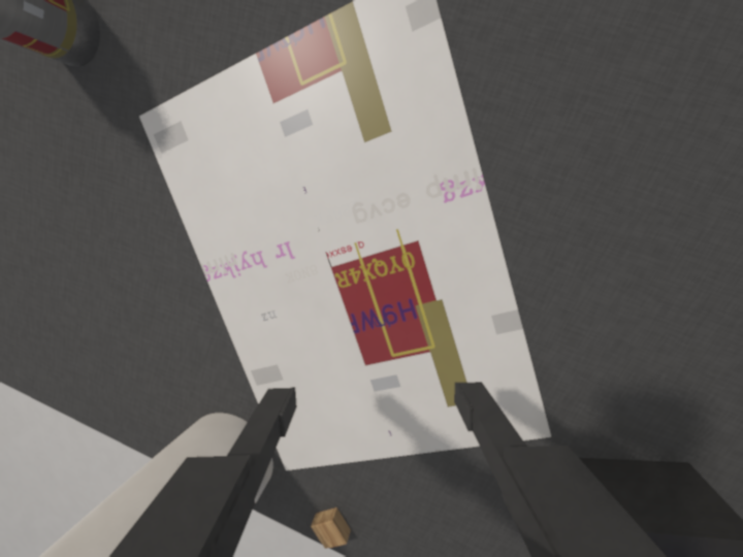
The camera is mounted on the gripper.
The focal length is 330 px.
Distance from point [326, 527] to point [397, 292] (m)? 0.205
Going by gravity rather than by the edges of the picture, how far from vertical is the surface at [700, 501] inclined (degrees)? 0
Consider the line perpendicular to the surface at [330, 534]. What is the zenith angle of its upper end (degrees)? 0
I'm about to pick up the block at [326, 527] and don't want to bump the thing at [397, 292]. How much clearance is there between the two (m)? 0.040
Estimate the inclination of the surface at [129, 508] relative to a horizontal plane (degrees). 89
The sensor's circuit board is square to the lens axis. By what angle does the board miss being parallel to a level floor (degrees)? 18
